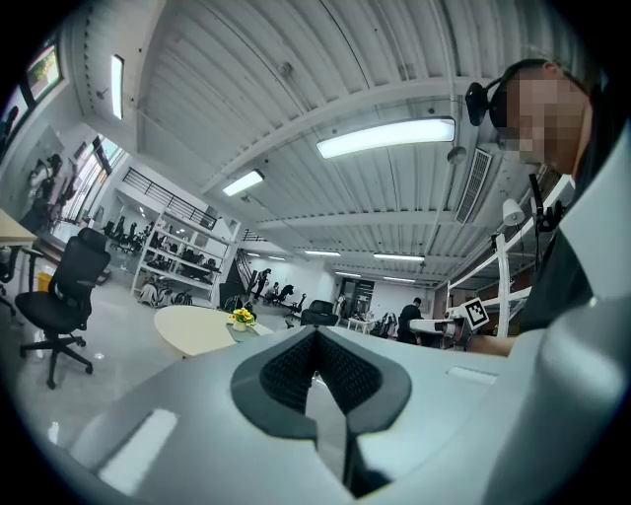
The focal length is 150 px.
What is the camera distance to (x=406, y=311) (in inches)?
131.67

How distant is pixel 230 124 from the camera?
144.5 centimetres

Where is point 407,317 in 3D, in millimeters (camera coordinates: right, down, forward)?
(2334, 1668, 3232)

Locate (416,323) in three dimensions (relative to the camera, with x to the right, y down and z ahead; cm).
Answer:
(23.3, 16.5, 28.4)

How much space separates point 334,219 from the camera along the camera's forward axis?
3.047 metres

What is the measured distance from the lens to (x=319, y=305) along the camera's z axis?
1.826 meters

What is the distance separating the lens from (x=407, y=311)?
3.319 m

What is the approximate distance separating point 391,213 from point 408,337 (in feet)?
10.032

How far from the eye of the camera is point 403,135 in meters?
0.921

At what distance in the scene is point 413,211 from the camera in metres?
2.228

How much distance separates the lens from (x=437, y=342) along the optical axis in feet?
0.858

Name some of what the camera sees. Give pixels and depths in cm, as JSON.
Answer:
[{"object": "flower", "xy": [240, 318], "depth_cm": 103.6}]
